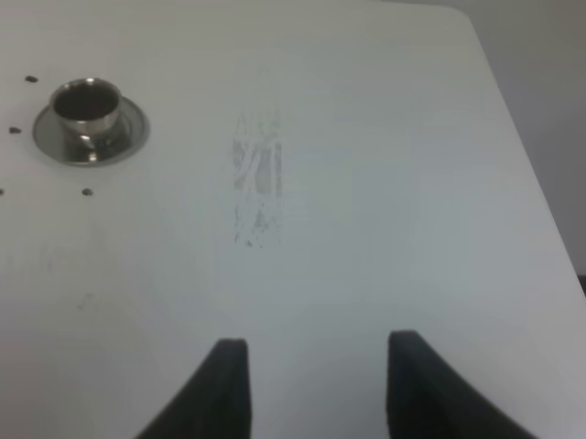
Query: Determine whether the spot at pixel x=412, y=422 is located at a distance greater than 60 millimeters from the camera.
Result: Yep.
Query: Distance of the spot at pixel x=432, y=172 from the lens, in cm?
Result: Around 50.8 centimeters.
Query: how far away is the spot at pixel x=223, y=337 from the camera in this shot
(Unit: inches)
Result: Around 15.1 inches.
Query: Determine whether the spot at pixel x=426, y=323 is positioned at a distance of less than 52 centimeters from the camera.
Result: Yep.
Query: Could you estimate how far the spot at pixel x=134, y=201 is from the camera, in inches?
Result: Around 17.9 inches.
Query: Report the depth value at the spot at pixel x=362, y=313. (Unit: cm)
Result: Around 40.6 centimeters.
